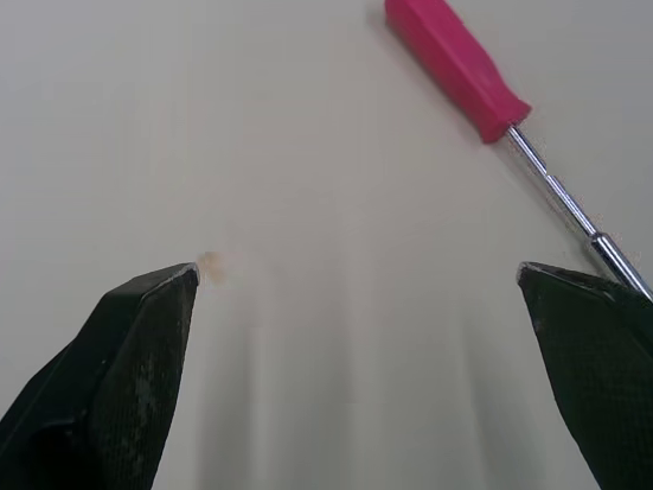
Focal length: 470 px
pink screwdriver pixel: (x=455, y=55)
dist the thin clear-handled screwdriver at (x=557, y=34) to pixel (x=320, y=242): thin clear-handled screwdriver not found
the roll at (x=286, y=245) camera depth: can't see any roll
